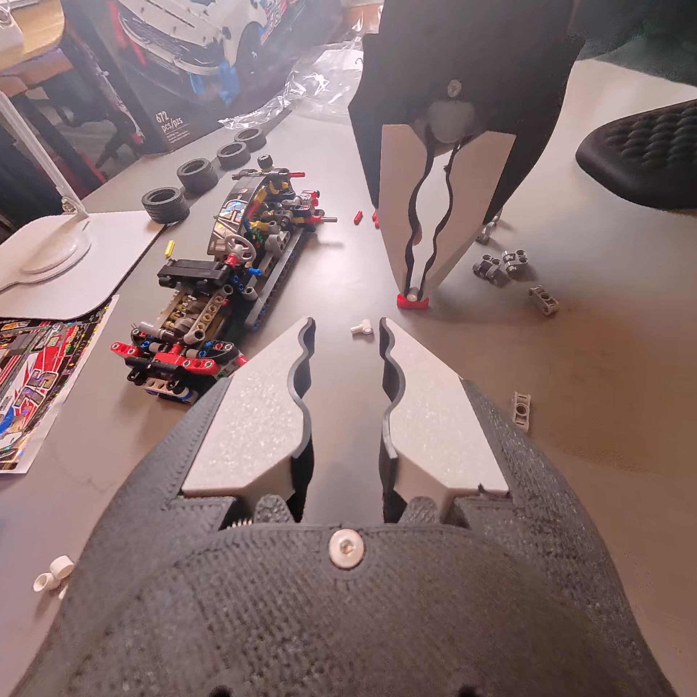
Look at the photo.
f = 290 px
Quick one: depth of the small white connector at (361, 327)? Approx. 21.1 cm
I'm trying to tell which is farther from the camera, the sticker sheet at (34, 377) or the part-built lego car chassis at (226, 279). The sticker sheet
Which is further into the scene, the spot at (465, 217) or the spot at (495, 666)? The spot at (465, 217)
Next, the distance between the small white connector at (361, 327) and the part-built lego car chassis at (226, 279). Approx. 9.9 cm
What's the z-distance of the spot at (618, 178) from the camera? Approx. 24.7 cm
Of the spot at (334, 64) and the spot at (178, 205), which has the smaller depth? The spot at (178, 205)
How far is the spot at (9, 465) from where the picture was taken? Approx. 19.3 cm
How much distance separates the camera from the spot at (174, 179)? Approx. 40.3 cm
